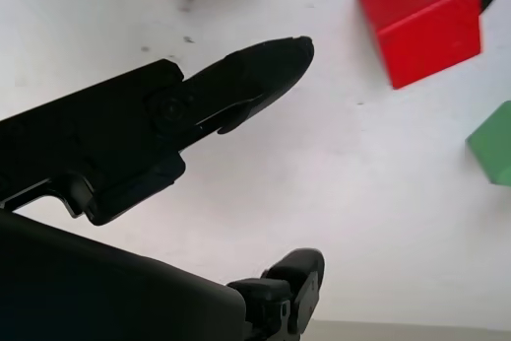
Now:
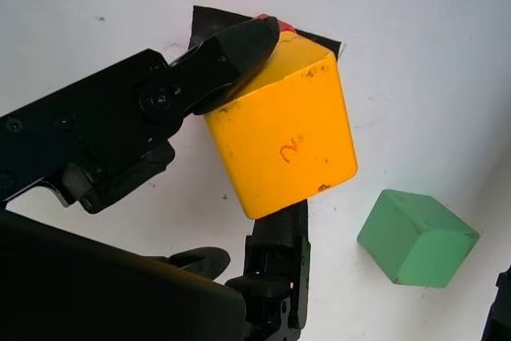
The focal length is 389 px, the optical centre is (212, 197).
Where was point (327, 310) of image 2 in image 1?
[421, 193]
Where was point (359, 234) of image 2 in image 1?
[470, 136]
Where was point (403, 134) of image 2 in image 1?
out of view
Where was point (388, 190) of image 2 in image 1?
out of view
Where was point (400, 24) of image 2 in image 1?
out of view
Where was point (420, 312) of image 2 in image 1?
[505, 202]
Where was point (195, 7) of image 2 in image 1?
out of view
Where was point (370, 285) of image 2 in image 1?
[466, 177]
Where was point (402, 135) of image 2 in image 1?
out of view
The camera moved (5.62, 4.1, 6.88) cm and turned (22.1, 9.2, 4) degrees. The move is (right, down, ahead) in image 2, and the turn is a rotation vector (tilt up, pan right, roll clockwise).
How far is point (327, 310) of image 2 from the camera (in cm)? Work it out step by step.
Match in image 1: (421, 193)
Lens distortion: small
Without the rotation = (421, 193) rotated by (-22.1, -9.2, -4) degrees = (361, 332)
Shift in x = 361 - 327 = 34 px
Pixels from centre = 361 - 212 = 149 px
Depth = (focal length * move right - pixels from centre * move ahead) / shift = (389 * 5.62 - 149 * 6.88) / 34 = (2186.18 - 1025.12) / 34 = 1161.06 / 34 = 34.1 cm
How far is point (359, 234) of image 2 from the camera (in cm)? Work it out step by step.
Match in image 1: (470, 136)
Lens distortion: small
Without the rotation = (470, 136) rotated by (-22.1, -9.2, -4) degrees = (390, 272)
Shift in y = 272 - 234 = 38 px
Pixels from centre = 272 - 197 = 75 px
Depth = (focal length * move down - pixels from centre * move ahead) / shift = (389 * 4.1 - 75 * 6.88) / 38 = (1594.9 - 516) / 38 = 1078.9 / 38 = 28.4 cm
